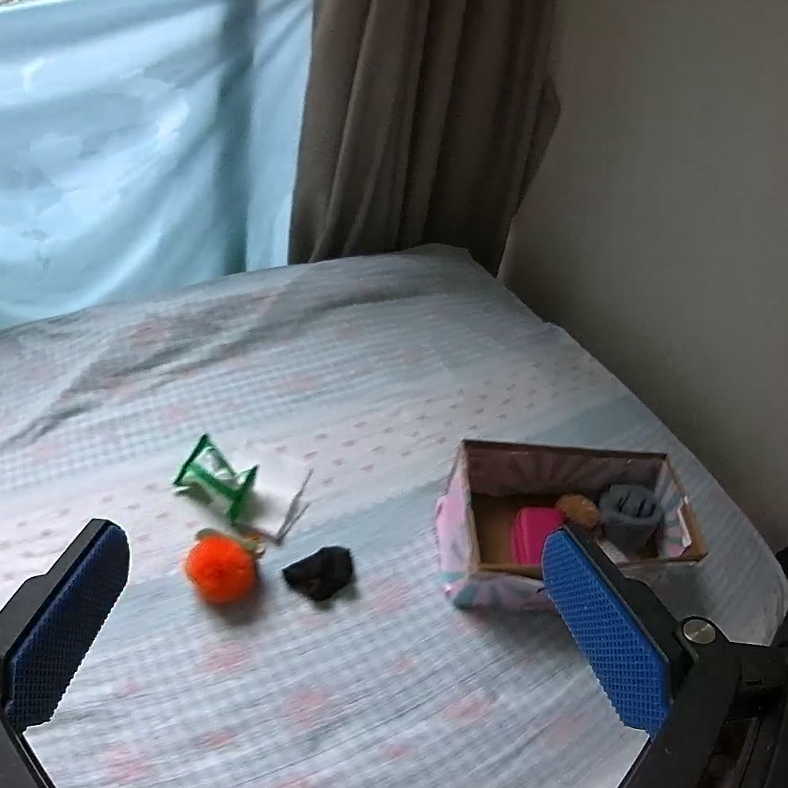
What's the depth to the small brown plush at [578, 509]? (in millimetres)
568 mm
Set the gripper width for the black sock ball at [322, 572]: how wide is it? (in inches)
3.1 in
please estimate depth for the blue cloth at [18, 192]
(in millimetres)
726 mm
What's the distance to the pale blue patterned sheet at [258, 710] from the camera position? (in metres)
0.422 m
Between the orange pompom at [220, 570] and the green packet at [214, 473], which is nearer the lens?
the orange pompom
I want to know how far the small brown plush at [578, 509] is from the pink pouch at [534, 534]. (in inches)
2.9 in
